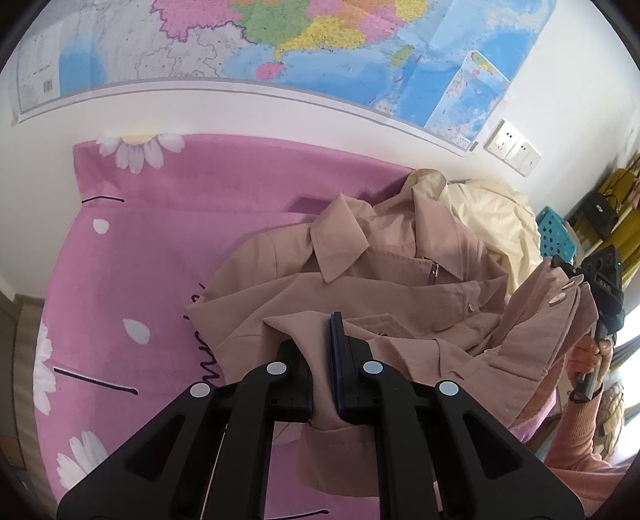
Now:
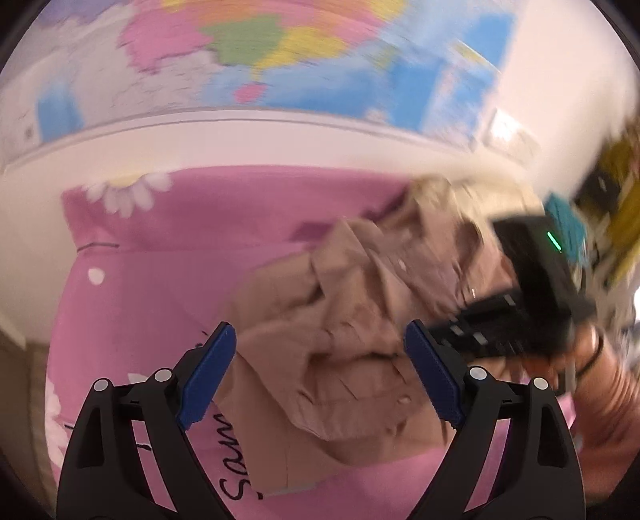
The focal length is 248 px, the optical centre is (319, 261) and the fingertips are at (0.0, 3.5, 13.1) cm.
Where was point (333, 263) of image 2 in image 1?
[329, 235]
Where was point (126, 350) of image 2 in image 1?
[123, 297]
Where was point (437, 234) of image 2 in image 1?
[427, 222]
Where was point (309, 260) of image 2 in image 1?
[307, 230]
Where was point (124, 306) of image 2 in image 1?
[125, 256]
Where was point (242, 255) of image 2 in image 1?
[242, 219]
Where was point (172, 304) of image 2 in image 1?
[172, 257]
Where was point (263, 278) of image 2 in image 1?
[262, 242]
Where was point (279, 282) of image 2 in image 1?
[278, 248]
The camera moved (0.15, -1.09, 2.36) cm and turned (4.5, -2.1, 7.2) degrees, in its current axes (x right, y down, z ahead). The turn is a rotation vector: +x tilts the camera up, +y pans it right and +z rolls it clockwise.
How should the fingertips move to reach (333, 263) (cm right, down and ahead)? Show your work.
Same point in image 1: (329, 235)
Lens distortion: too large to triangulate
Depth ≈ 27.4 cm
Right of the camera = (x − centre x) × depth ÷ focal length = (333 − 319) × 27.4 ÷ 248 = 1.5 cm
Down from the camera = (y − centre y) × depth ÷ focal length = (263 − 261) × 27.4 ÷ 248 = 0.2 cm
Offset = (right, down, depth) − fingertips = (1.5, 0.2, 27.4) − (0.0, 3.5, 13.1) = (1.5, -3.3, 14.3) cm
If I closed now, would that point be between the fingertips? no
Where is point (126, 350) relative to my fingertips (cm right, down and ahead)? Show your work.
Same point in image 1: (123, 297)
Lens distortion: too large to triangulate
Depth ≈ 19.0 cm
Right of the camera ≈ -20.5 cm
Down from the camera ≈ 9.5 cm
Offset = (right, down, depth) − fingertips = (-20.5, 9.5, 19.0) − (0.0, 3.5, 13.1) = (-20.5, 6.0, 5.9) cm
If I closed now, would that point be between the fingertips? no
